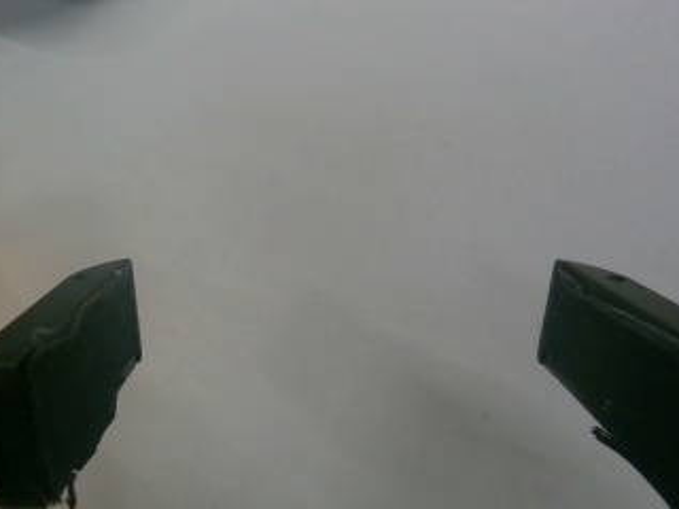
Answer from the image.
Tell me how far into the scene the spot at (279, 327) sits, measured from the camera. The depth is 0.139 metres.
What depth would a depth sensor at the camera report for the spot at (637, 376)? The depth is 0.074 metres.
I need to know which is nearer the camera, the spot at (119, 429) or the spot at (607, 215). The spot at (119, 429) is nearer.
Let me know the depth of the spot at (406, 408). Roughly 0.130 metres from the viewpoint.
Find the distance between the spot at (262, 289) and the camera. Depth: 0.145 metres.
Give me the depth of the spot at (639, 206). It's roughly 0.162 metres from the lens.
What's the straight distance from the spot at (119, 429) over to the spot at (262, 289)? My estimate is 0.057 metres.
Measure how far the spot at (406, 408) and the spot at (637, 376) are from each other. Looks like 0.067 metres.
